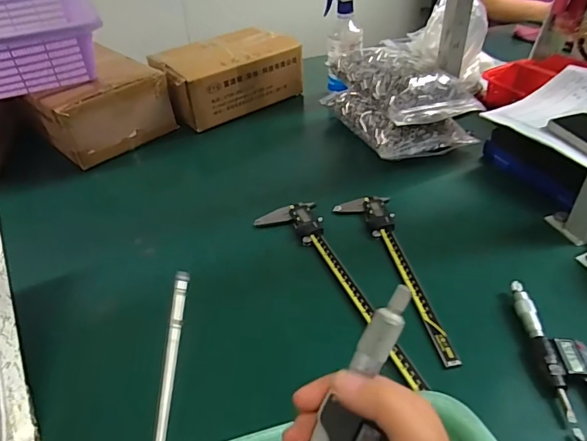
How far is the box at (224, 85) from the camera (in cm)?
89.4
